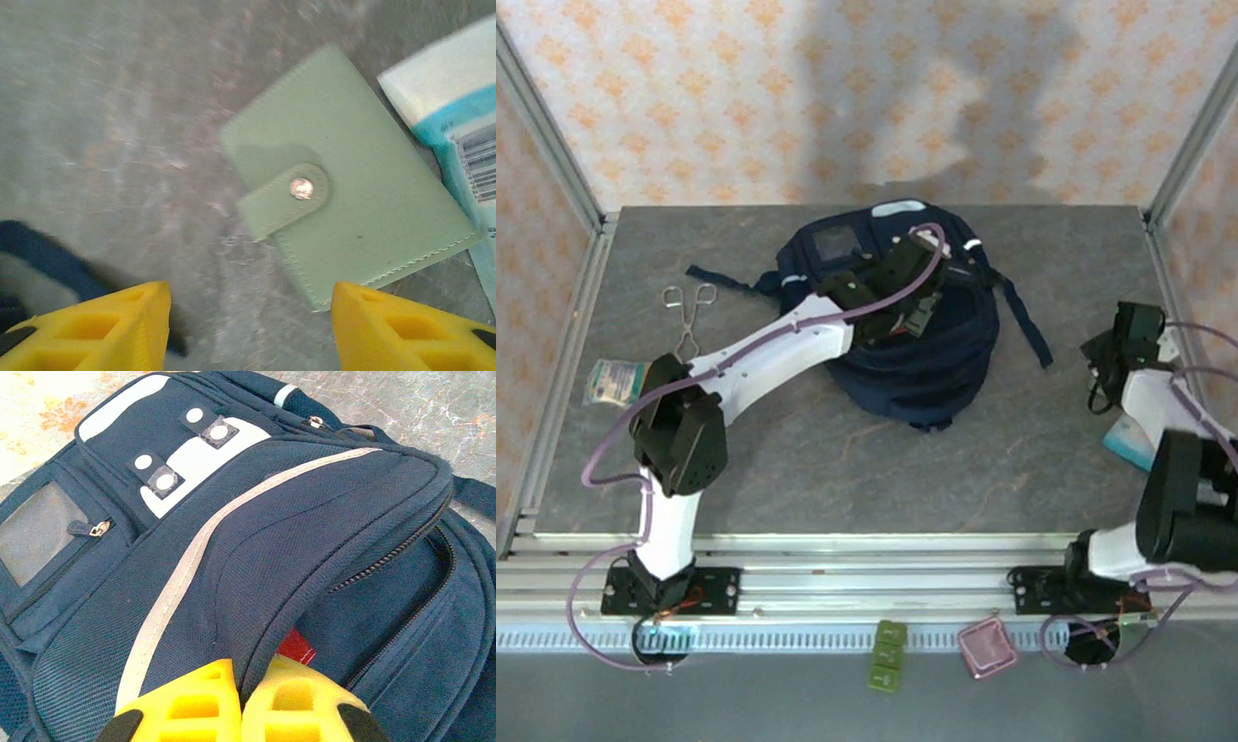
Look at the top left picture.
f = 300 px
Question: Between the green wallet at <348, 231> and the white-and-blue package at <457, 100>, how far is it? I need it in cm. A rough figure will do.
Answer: 7 cm

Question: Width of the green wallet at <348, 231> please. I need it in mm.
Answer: 73 mm

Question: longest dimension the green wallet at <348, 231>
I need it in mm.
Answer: 105 mm

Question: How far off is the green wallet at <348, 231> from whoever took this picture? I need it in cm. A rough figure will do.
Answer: 13 cm

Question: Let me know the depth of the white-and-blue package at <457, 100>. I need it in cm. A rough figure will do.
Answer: 12 cm

